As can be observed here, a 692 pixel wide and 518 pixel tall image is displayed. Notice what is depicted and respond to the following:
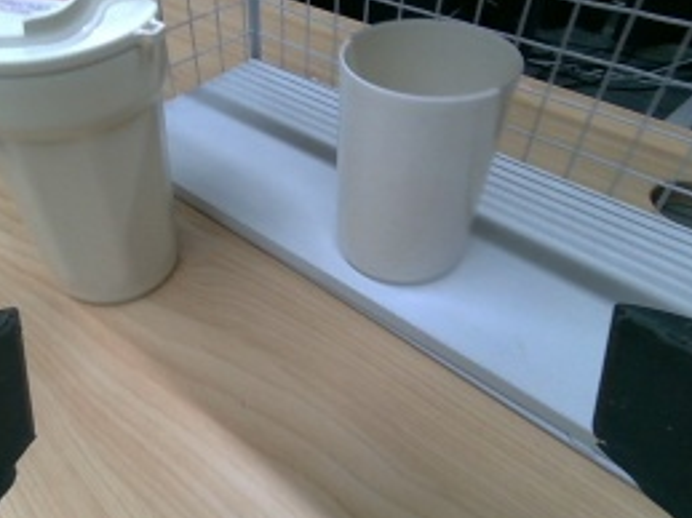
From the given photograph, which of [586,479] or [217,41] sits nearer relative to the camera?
[586,479]

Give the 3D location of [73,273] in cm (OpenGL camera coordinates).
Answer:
(-13.6, -0.7, -27.3)

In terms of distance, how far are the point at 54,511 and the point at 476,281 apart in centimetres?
21.7

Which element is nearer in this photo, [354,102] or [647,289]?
[354,102]

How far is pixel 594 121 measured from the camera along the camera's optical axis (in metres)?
0.442

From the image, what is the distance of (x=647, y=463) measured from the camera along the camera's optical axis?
81mm

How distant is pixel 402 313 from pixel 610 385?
196 millimetres

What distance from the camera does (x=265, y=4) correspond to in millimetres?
588

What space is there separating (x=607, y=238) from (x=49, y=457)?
29.6 cm

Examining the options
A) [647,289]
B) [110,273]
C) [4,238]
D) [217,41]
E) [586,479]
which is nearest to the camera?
[586,479]

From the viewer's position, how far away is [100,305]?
0.291 meters

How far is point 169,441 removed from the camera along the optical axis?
239mm

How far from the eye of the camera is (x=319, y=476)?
0.770 ft

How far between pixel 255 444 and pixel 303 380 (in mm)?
39

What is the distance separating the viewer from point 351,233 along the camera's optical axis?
284 mm

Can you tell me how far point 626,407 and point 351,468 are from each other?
172 millimetres

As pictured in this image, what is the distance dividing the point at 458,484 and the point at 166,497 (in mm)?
117

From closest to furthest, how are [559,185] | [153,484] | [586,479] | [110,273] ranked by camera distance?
[153,484] < [586,479] < [110,273] < [559,185]

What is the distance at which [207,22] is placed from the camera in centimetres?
55.5

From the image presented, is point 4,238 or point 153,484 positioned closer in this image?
point 153,484

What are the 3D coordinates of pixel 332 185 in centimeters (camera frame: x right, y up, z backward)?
(-0.9, 4.3, -34.9)

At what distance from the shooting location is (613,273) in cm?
31.0

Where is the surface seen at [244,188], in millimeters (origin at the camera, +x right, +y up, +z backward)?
(-61, 42, -343)
